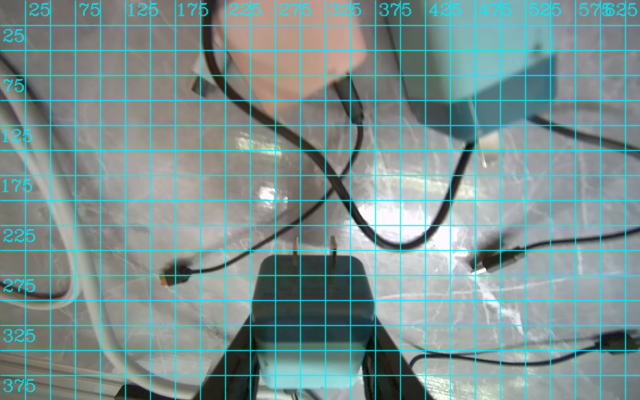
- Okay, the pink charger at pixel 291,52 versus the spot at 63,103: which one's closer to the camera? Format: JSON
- {"estimate": "pink charger at pixel 291,52"}
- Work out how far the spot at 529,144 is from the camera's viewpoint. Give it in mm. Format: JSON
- {"estimate_mm": 102}
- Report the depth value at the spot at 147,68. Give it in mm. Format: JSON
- {"estimate_mm": 99}
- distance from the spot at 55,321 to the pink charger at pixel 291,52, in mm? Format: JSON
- {"estimate_mm": 272}
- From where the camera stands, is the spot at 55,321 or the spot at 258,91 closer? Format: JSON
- {"estimate": "spot at 258,91"}
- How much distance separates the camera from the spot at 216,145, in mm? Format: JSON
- {"estimate_mm": 112}
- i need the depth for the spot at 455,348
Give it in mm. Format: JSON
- {"estimate_mm": 165}
